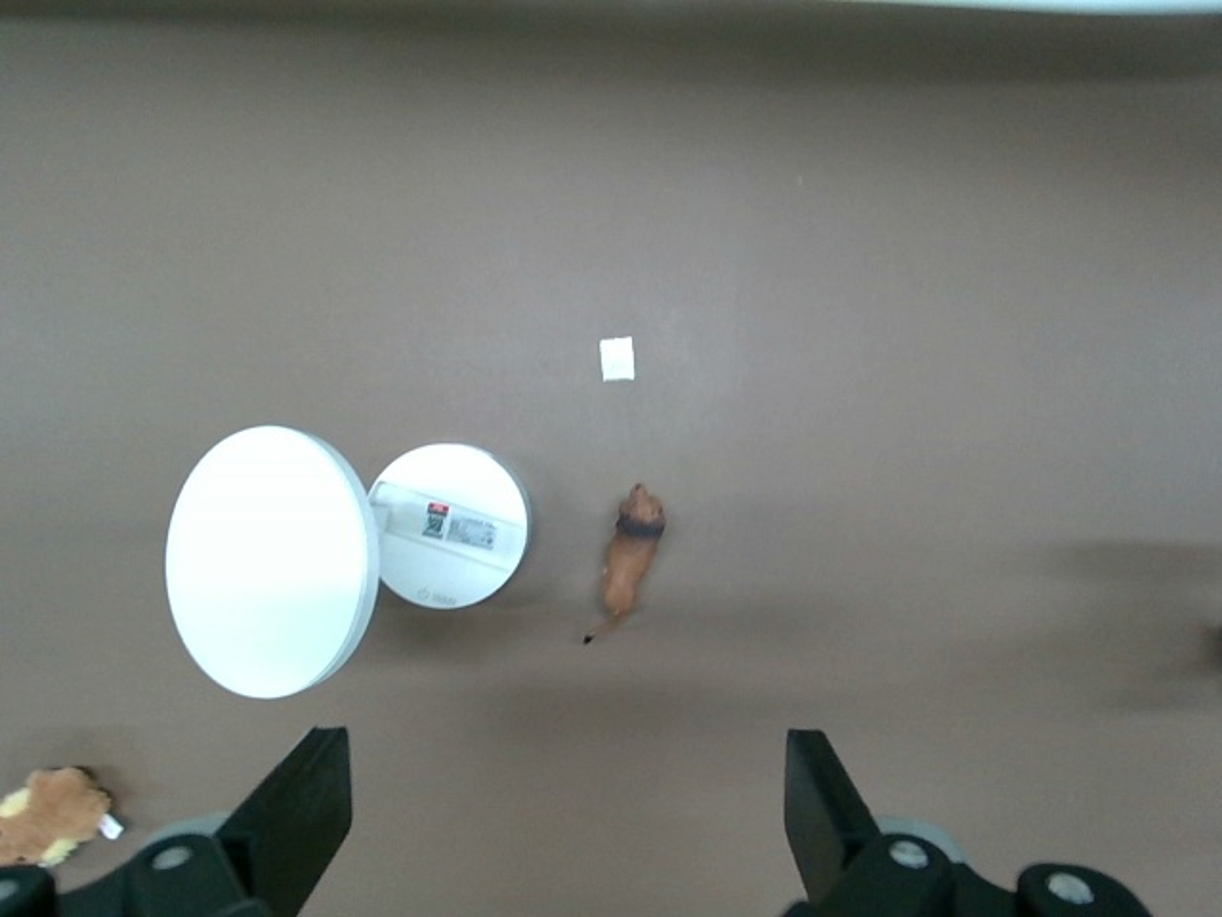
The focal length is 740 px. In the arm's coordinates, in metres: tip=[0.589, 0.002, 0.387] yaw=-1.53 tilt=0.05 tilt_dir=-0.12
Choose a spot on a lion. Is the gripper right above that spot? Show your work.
Lion: at (631, 556)
Going straight down, the gripper lands at: (600, 527)
Gap right in the image ≈ 0.021 m
Gap up in the image ≈ -0.014 m
Image right, in the arm's axes = (cos(yaw), sin(yaw)) = (cos(-1.53), sin(-1.53)) = (0.041, -0.999)
Image up, in the arm's axes = (-sin(yaw), cos(yaw)) = (0.999, 0.041)
Move = gap right × image right + gap up × image up = 0.021 × (0.041, -0.999) + (-0.014) × (0.999, 0.041) = (-0.013, -0.022) m
New position = tip + move = (0.589, 0.002) + (-0.013, -0.022) = (0.576, -0.020) m
Distance to move = √((-0.013)² + (-0.022)²) = 0.026 m
Lined up (within 0.02 m)? 0.026 ≥ 0.02, so no
